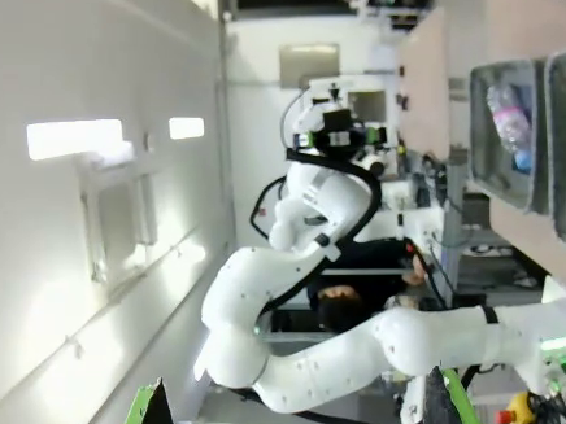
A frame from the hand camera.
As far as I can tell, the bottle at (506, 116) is 72 centimetres from the camera.
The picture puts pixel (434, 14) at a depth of 172 centimetres.
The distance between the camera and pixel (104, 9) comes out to 287 centimetres.
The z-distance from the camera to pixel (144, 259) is 332 centimetres.
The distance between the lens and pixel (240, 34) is 552 centimetres.
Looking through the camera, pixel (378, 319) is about 87 centimetres away.
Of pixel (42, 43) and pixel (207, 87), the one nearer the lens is pixel (42, 43).
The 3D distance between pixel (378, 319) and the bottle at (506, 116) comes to 44 centimetres.
